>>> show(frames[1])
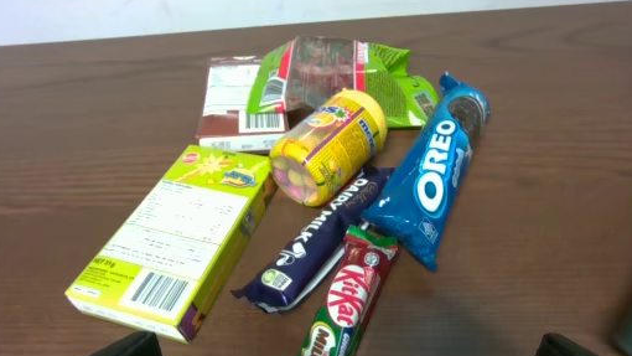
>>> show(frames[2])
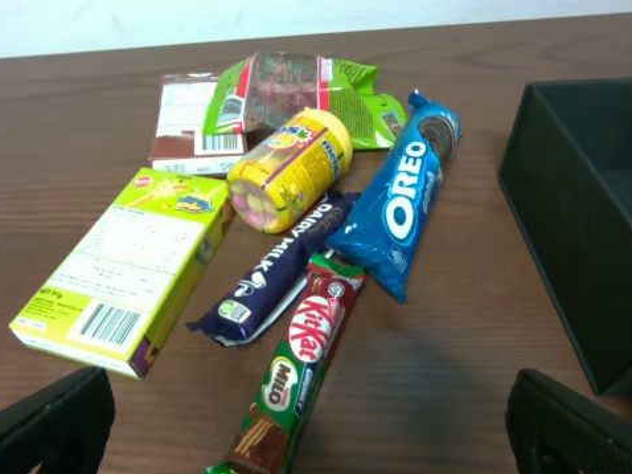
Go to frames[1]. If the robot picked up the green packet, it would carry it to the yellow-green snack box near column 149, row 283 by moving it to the left in the frame.
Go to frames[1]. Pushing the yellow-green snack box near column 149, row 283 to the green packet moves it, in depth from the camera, farther
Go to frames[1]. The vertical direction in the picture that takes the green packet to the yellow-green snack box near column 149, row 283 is down.
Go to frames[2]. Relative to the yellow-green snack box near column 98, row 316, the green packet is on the right in the image.
